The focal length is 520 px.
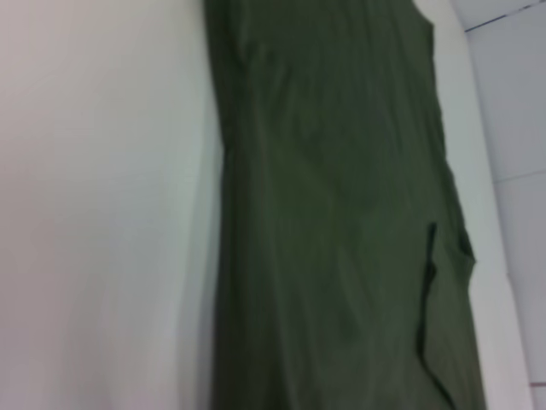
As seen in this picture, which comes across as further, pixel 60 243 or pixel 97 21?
pixel 97 21

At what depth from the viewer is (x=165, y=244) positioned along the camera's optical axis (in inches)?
8.79

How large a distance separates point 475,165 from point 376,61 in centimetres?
40.6

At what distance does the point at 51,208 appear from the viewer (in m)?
0.18

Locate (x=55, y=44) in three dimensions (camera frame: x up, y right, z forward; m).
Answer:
(0.063, -0.082, 0.203)

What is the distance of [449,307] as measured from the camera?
523 millimetres

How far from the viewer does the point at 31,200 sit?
17.6 cm

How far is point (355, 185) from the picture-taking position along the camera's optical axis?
0.41 metres

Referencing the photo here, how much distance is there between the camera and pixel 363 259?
391 mm

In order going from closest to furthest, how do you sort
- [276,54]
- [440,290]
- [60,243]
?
1. [60,243]
2. [276,54]
3. [440,290]

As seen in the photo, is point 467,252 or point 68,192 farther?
point 467,252

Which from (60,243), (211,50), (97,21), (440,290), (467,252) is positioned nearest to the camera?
(60,243)

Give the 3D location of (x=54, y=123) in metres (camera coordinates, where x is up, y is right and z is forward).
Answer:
(0.031, -0.078, 0.192)

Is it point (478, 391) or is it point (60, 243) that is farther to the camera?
point (478, 391)

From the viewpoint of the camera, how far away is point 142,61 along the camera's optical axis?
0.24m

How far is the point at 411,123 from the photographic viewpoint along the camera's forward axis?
60.2 centimetres

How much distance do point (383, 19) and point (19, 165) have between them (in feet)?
1.75

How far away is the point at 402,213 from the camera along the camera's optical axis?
48.9cm

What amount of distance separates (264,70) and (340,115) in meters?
0.11

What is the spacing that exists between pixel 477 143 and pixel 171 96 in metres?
0.80

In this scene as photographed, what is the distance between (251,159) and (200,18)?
0.279 feet

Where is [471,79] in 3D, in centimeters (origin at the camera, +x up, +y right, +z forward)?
(25.7, 41.0, 105.5)

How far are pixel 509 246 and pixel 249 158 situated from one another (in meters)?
0.77
